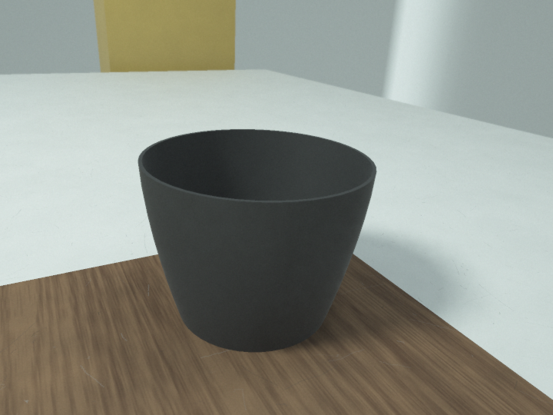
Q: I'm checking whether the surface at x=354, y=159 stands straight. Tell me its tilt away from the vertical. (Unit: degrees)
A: 3
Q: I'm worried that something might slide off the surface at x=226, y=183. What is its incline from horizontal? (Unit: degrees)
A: 81
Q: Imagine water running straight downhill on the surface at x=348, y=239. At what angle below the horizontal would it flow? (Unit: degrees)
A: 81
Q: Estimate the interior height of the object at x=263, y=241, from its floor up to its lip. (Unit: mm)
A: 111
